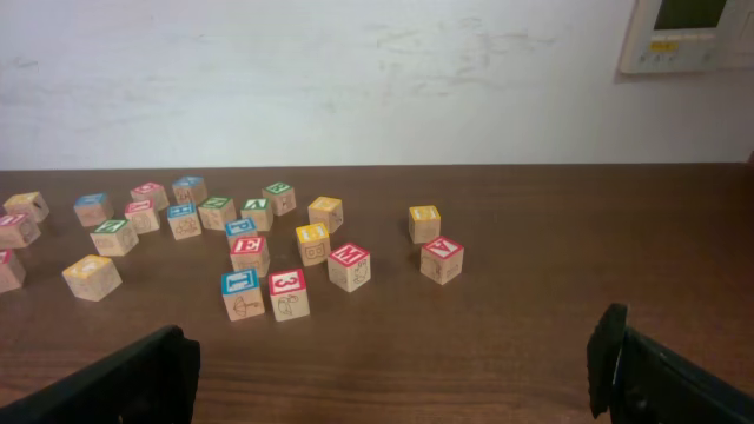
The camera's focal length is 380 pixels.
### gripper aperture needed for the blocks (m)? Digits only.
0.030

### At what distance from the camera does the small panel appear (m)? Digits only.
0.513

### At what distance from the camera does the blocks appear (m)? Digits only.
0.324

